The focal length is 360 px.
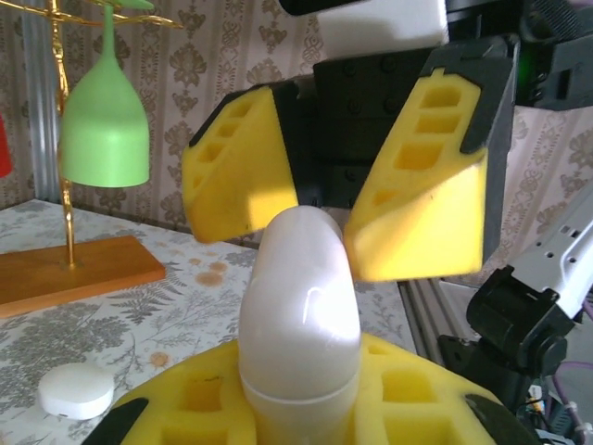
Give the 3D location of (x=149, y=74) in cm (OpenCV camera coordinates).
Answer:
(-27.0, -26.7, 64.4)

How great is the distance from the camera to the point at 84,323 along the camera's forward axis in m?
0.410

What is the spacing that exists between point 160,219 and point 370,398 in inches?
29.16

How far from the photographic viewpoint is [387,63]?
0.438 feet

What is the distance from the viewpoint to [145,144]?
367mm

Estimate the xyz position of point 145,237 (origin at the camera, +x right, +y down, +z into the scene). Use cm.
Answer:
(-27.0, 2.6, 63.2)

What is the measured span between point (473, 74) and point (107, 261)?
52.5cm

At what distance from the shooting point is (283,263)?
0.209 feet

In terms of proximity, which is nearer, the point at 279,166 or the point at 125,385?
the point at 279,166

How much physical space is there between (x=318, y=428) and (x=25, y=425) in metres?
0.351

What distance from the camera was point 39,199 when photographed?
713mm

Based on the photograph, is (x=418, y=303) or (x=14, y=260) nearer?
(x=14, y=260)

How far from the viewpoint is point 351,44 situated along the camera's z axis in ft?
0.488

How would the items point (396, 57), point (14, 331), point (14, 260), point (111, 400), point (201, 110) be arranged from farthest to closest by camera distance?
point (201, 110) > point (14, 260) > point (14, 331) > point (111, 400) > point (396, 57)

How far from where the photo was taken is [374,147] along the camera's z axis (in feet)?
0.501

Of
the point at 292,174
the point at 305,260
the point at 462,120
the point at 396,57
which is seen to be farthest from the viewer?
the point at 292,174

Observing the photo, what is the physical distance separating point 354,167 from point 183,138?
0.584 meters

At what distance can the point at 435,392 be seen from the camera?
0.063m

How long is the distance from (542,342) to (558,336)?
0.019 meters

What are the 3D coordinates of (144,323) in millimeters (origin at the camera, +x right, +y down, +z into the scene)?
(-186, 119, 429)

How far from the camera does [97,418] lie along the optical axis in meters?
0.308

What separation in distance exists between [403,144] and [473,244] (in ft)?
0.099
